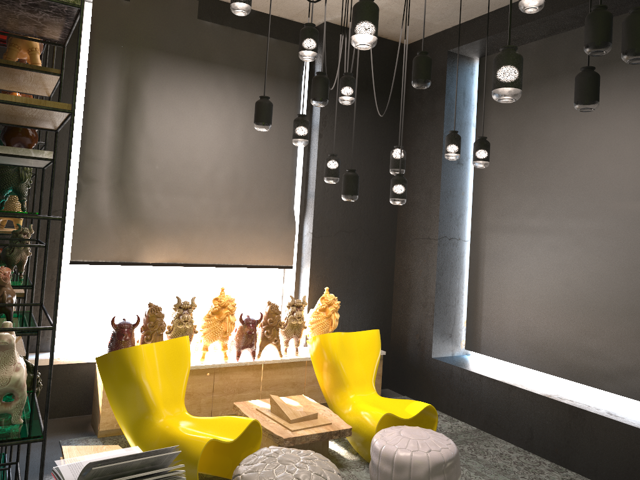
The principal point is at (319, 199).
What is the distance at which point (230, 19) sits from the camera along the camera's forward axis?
5.54 m

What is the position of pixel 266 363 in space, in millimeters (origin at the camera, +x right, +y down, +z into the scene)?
(-481, 1473, 4980)

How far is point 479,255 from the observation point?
5.77 meters

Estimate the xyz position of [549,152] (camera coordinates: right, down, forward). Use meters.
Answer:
(2.14, -0.44, 5.15)

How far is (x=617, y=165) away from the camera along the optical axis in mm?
4579

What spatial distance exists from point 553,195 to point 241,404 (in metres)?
3.30

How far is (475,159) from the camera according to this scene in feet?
13.6

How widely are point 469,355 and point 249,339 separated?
8.06 ft

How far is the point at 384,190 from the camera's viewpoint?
6.23 metres

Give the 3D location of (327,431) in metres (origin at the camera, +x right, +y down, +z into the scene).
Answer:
(0.06, 1.65, 3.93)

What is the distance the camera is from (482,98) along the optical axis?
5916mm

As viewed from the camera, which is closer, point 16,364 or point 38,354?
point 16,364

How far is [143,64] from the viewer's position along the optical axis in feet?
16.6

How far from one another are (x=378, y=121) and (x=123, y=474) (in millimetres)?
4648

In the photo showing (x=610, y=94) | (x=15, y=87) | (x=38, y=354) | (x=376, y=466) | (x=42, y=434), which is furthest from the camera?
(x=610, y=94)

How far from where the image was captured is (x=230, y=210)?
18.1 ft

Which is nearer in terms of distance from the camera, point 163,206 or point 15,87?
point 15,87

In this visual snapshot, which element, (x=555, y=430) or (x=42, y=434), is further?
(x=555, y=430)

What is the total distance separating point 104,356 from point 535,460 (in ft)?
11.1

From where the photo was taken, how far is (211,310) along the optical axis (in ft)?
15.5

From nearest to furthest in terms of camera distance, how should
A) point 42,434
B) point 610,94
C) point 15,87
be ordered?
point 42,434
point 15,87
point 610,94

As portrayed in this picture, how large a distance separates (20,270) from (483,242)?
4.38 meters

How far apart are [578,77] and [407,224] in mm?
3367
